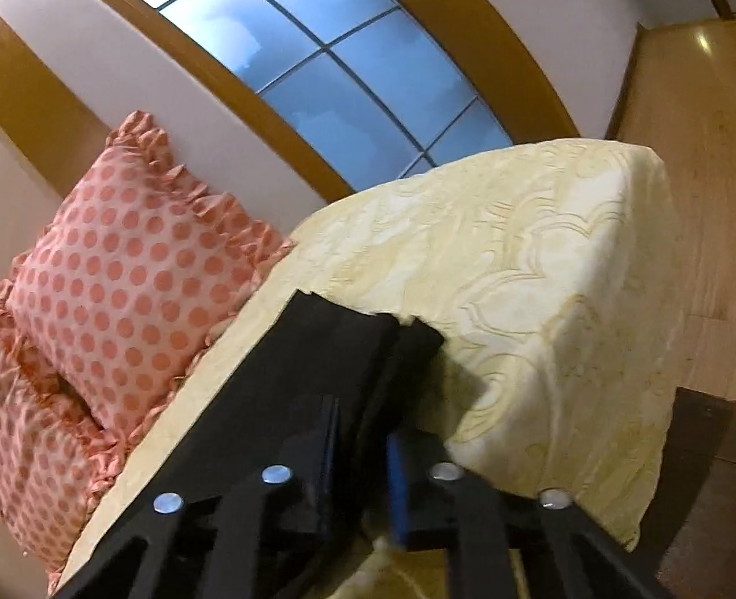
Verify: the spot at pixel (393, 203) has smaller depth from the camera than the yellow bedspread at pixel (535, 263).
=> No
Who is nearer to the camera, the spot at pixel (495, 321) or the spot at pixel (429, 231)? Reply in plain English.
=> Of the spot at pixel (429, 231) and the spot at pixel (495, 321), the one nearer the lens is the spot at pixel (495, 321).
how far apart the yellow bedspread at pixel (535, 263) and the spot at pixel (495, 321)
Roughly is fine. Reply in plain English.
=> Going straight from the yellow bedspread at pixel (535, 263) to the spot at pixel (495, 321) covers 30 mm.
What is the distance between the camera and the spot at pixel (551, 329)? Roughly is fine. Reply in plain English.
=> The distance from the camera to the spot at pixel (551, 329) is 106 mm.
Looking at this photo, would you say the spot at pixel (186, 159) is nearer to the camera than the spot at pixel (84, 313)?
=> No
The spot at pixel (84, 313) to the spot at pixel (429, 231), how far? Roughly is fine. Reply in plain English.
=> The spot at pixel (84, 313) and the spot at pixel (429, 231) are 501 mm apart.
